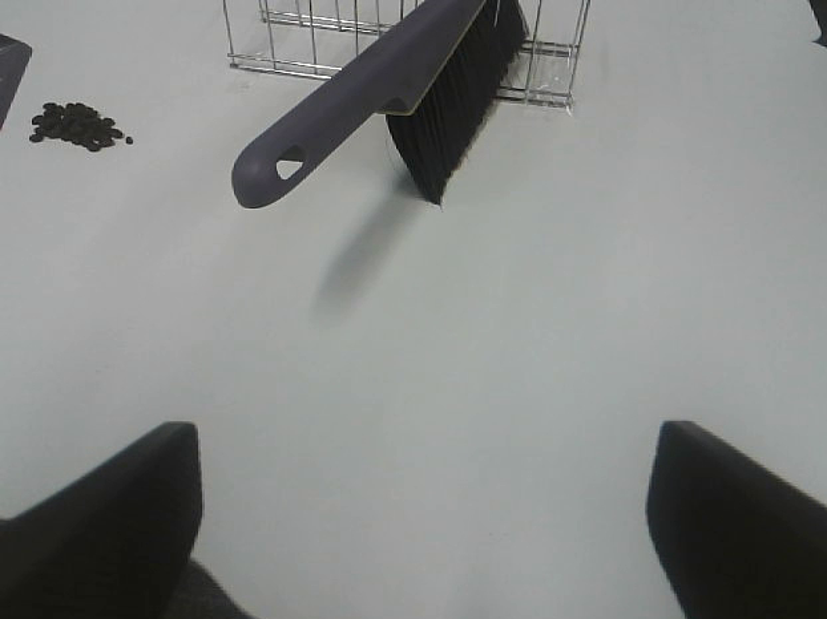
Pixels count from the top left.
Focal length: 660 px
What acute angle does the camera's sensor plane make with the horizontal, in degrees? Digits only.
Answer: 37
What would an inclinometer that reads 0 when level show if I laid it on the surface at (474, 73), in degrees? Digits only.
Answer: 73
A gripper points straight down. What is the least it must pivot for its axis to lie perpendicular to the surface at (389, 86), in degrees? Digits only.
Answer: 73
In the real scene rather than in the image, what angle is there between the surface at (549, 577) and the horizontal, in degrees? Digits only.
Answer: 0
